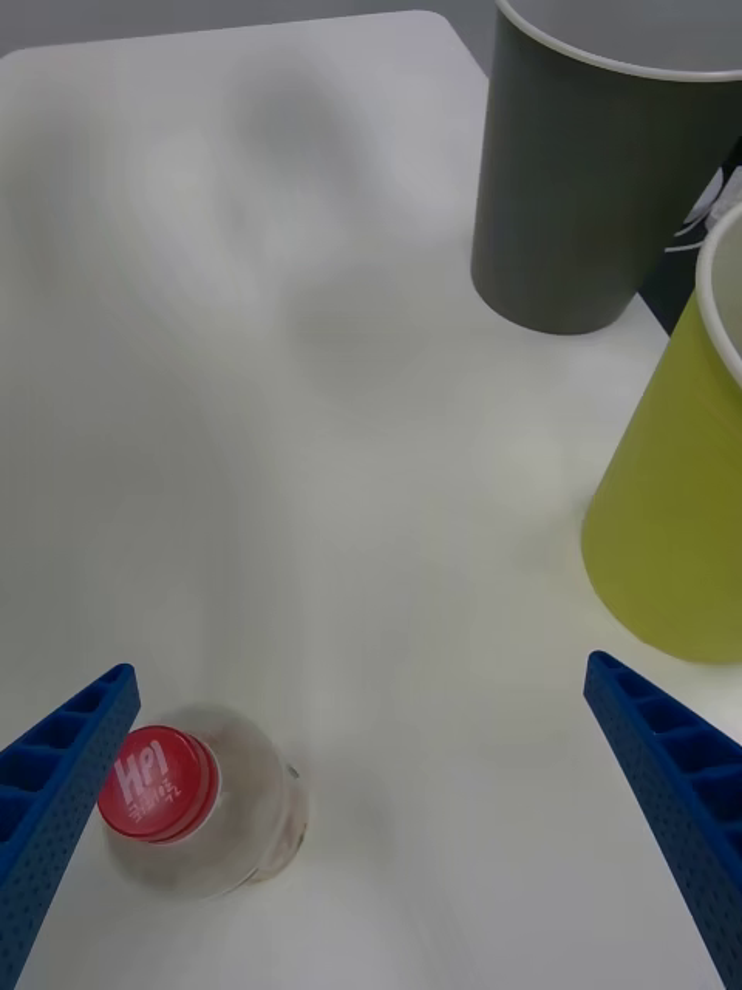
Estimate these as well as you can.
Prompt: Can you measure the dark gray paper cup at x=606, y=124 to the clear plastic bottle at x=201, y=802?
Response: 0.432 meters

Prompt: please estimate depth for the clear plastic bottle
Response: 0.178 meters

